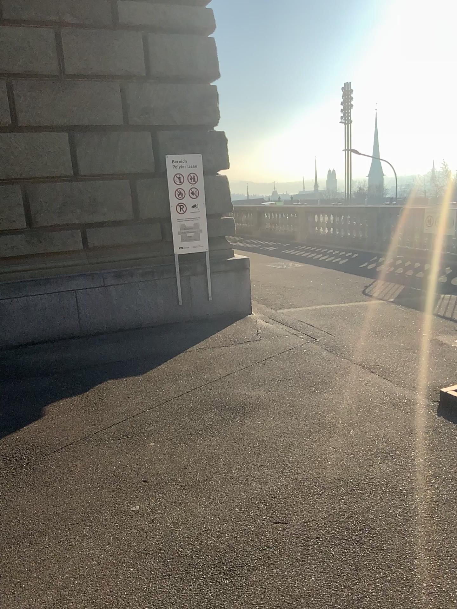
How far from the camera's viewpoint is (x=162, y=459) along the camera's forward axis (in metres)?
3.00

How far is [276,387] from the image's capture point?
4023 millimetres

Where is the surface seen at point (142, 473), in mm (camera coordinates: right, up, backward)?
(-477, -990, -2848)

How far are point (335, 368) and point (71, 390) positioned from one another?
7.32ft

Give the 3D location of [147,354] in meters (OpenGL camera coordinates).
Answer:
(-0.78, -0.55, -4.91)

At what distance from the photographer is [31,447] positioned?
318cm

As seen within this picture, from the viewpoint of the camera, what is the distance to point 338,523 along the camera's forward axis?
236 centimetres

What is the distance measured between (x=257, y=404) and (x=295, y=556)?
5.28 feet

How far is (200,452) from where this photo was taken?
121 inches

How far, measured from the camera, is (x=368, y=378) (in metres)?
4.11

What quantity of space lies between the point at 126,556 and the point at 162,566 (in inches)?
7.0

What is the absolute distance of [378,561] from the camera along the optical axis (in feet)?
6.93

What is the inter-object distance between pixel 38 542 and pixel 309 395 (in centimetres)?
218

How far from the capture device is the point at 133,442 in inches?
126

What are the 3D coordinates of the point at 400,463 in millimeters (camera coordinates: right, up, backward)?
(965, -930, -2830)

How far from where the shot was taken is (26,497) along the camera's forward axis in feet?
8.73

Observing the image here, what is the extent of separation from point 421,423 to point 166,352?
262cm

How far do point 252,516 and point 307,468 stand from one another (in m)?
0.52
